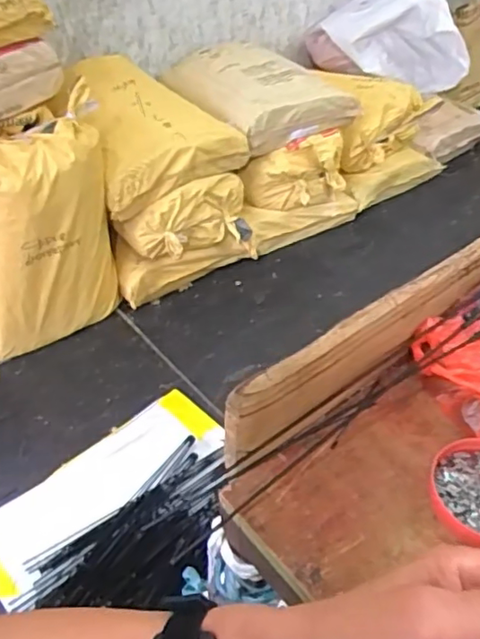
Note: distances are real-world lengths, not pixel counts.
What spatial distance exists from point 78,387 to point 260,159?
911mm

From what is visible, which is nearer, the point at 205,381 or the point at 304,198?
the point at 205,381

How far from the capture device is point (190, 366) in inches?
65.13

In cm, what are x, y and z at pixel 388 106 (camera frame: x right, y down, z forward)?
(51.3, -74.2, 202.3)

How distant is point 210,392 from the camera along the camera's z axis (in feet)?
5.248

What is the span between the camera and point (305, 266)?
1.995m

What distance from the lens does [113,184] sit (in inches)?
61.07

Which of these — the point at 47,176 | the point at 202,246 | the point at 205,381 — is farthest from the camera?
the point at 202,246

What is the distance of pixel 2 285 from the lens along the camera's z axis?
4.808 feet

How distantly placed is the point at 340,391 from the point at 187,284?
1.425 metres

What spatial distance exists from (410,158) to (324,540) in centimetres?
203.2

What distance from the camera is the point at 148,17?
194.4 cm

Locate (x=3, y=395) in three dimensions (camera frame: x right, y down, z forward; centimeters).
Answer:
(-64.4, 20.8, 153.7)

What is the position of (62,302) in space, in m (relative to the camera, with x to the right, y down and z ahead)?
(-0.491, -0.047, 1.565)

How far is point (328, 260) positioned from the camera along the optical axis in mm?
2018

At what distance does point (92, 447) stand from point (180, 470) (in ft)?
0.737

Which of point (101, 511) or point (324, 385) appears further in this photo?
point (101, 511)

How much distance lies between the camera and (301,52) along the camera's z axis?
2.583 m

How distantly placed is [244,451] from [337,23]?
7.392 ft

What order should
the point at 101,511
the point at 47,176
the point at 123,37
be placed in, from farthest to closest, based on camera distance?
the point at 123,37, the point at 47,176, the point at 101,511

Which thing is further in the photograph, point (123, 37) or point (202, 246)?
point (123, 37)

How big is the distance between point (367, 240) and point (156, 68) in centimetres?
99.8

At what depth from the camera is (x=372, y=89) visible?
205.7 cm
